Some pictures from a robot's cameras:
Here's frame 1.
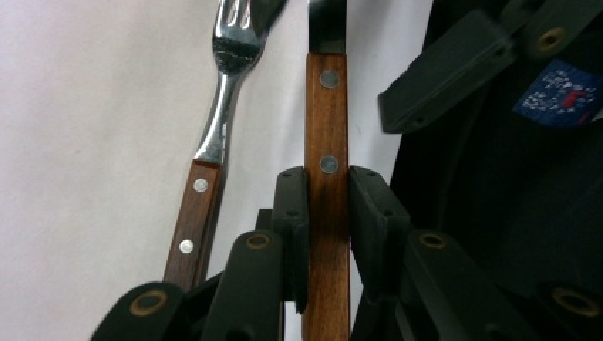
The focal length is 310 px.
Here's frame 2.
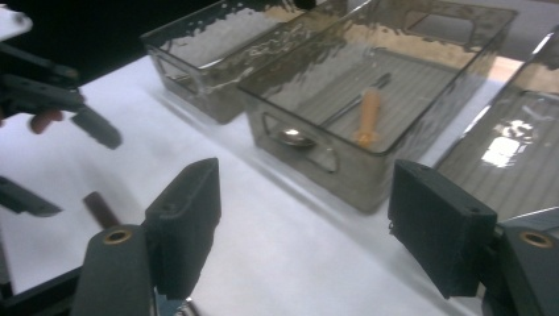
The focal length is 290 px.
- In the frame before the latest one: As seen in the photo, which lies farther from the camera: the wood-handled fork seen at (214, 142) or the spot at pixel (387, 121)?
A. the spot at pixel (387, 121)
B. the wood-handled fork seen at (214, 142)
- B
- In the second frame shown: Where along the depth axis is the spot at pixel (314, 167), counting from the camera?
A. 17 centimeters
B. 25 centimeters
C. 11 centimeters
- B
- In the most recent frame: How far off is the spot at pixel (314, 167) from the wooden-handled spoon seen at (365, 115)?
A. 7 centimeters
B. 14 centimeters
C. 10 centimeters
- C
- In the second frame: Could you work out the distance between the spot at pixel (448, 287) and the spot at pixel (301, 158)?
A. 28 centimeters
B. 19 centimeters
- B
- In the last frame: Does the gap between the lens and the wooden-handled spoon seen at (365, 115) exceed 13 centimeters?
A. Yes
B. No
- A
